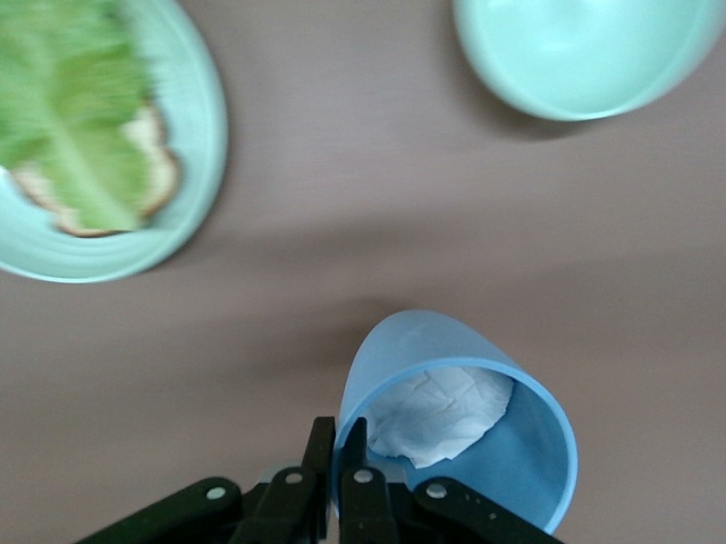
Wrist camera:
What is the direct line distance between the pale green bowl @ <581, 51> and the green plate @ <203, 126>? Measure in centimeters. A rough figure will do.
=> 24 centimeters
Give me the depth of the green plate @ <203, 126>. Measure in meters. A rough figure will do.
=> 0.27 meters
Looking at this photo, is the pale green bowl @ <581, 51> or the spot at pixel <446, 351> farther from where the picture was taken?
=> the pale green bowl @ <581, 51>
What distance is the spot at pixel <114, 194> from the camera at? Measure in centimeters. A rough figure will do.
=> 26 centimeters
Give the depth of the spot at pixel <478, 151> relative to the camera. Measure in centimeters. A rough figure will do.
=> 29 centimeters
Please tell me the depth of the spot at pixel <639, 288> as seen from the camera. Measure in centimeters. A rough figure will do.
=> 32 centimeters
